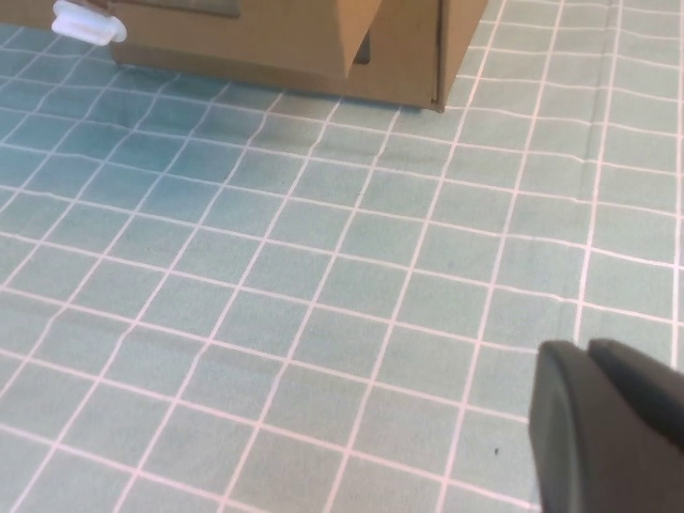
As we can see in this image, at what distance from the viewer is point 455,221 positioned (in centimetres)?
40.2

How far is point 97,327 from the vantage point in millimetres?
377

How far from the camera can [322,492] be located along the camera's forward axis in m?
0.301

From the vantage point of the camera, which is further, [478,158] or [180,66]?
[180,66]

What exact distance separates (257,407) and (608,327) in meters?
0.189

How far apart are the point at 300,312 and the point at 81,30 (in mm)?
182

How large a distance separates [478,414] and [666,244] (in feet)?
0.517

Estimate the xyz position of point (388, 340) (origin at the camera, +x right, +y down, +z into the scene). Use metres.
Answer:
(0.030, 0.042, 0.351)

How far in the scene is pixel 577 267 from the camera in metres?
0.369

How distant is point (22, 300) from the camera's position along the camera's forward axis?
1.303 feet

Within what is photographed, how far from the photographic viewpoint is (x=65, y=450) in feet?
1.078

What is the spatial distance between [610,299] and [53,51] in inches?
19.96

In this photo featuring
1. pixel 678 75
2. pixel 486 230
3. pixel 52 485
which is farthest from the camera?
pixel 678 75

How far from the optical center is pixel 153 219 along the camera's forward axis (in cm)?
43.1

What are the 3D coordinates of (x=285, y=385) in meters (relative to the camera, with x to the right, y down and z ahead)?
(-0.025, 0.064, 0.339)

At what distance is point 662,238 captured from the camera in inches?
14.84

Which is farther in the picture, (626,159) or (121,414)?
(626,159)

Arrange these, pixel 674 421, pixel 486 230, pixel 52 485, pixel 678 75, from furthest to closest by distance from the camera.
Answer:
pixel 678 75
pixel 486 230
pixel 52 485
pixel 674 421

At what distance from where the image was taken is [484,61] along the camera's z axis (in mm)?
508

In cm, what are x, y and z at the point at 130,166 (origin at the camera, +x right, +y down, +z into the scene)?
(-14.6, -7.1, 46.9)

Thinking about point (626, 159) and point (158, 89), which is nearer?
point (626, 159)

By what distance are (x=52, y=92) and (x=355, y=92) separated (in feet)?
0.844

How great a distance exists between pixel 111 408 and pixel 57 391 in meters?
0.035
